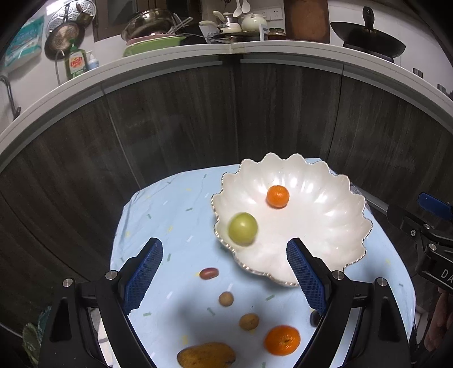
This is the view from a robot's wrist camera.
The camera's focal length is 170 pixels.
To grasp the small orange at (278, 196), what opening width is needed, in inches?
about 1.8 in

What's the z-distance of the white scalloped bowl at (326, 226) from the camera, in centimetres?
about 29.1 cm

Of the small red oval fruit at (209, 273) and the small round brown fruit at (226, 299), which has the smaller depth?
the small round brown fruit

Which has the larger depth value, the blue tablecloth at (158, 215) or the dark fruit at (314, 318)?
the blue tablecloth

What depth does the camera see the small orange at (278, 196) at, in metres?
about 0.321 m

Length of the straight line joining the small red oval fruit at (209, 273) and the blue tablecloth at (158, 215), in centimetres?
about 17.4 cm

